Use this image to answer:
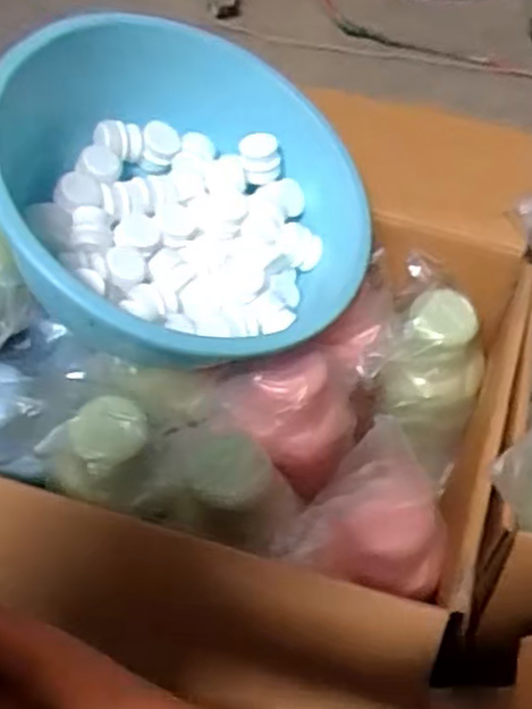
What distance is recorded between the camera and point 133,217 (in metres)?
0.825

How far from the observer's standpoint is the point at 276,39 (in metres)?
1.808

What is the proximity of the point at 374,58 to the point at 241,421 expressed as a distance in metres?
1.183

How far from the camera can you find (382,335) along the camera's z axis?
869mm

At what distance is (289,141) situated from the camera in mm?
869

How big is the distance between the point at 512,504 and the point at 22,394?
461mm

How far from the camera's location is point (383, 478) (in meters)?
0.698

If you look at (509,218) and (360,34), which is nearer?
(509,218)

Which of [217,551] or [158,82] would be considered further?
[158,82]

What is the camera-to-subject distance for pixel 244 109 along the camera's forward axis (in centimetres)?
86.6

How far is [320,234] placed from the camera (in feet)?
2.835

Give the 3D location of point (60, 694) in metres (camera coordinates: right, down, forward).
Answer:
(-0.094, 0.155, 0.358)

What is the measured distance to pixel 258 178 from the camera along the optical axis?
2.890 feet

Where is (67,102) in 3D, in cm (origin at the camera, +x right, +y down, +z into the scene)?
(-21.4, -27.2, 88.3)

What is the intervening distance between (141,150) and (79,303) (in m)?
0.299

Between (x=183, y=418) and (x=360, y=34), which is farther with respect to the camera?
(x=360, y=34)

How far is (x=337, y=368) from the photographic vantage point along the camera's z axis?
83.4 cm

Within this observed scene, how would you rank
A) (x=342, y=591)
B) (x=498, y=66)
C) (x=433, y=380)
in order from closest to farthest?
1. (x=342, y=591)
2. (x=433, y=380)
3. (x=498, y=66)

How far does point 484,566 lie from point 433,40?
1502mm

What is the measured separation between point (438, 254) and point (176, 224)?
29.8cm

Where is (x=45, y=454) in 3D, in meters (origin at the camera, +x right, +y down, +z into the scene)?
(-0.204, 0.093, 0.741)

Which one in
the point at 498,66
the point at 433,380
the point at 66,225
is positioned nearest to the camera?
the point at 66,225

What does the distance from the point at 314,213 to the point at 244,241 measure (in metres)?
0.097
